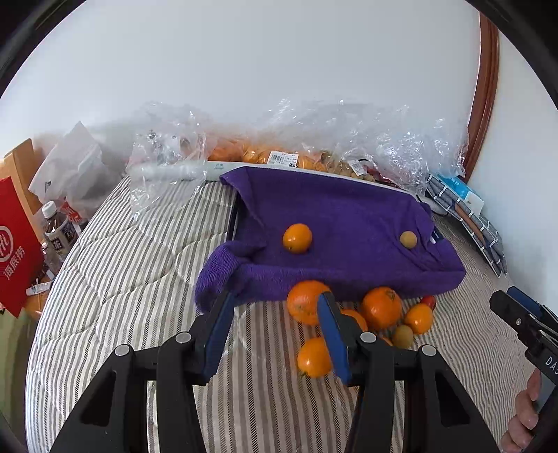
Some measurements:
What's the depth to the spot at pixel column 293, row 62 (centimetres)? 33.9 cm.
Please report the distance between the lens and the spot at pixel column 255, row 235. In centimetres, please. 25.4 cm.
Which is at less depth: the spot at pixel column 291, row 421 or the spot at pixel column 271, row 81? The spot at pixel column 291, row 421.
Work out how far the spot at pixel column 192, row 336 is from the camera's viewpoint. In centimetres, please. 7.3 cm.
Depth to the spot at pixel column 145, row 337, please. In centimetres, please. 15.2 cm.
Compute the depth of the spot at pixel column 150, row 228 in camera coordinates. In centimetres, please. 25.3 cm.
